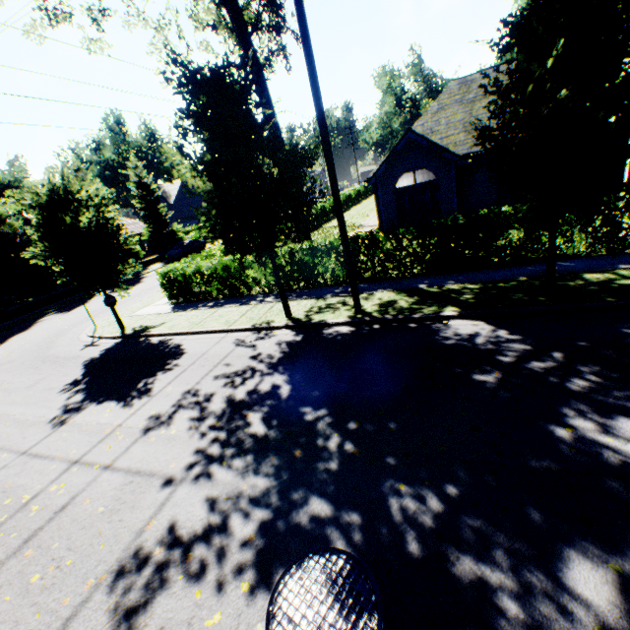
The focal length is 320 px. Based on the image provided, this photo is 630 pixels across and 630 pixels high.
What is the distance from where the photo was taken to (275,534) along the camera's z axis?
3.89m

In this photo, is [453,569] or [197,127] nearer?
[453,569]

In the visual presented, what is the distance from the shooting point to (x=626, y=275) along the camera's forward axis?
7.67 m

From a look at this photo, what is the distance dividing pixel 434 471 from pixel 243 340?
6.83 meters

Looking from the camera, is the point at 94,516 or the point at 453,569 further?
the point at 94,516

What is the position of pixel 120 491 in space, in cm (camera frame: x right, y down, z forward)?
(-317, 288, 513)

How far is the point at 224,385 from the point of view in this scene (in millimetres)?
7465

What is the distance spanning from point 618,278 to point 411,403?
6529 mm

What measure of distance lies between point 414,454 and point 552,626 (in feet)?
6.69

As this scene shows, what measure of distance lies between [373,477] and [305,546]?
47.3 inches

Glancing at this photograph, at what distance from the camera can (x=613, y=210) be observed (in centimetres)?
621

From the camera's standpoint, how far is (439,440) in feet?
15.1

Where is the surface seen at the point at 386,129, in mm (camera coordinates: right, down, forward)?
(17431, -45321, 76938)

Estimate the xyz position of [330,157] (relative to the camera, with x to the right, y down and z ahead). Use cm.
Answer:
(37, -384, 771)

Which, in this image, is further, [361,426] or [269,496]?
[361,426]

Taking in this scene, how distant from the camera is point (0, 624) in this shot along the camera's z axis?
12.0 ft

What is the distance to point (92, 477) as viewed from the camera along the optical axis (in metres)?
5.58

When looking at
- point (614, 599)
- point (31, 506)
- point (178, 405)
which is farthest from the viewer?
point (178, 405)

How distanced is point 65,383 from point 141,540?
25.7 ft

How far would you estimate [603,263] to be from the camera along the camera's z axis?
856 centimetres

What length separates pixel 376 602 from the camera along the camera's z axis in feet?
9.96

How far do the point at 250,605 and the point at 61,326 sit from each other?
19278mm

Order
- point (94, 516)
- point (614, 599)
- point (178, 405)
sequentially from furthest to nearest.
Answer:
point (178, 405) > point (94, 516) > point (614, 599)
